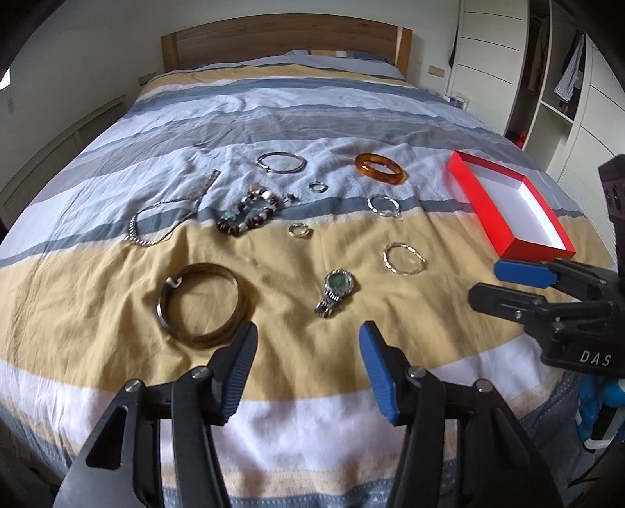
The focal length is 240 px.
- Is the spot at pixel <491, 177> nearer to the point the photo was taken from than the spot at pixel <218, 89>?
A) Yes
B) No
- A
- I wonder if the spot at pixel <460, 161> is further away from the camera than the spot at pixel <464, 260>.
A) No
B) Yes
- B
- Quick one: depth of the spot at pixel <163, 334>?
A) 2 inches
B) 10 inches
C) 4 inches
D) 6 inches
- D
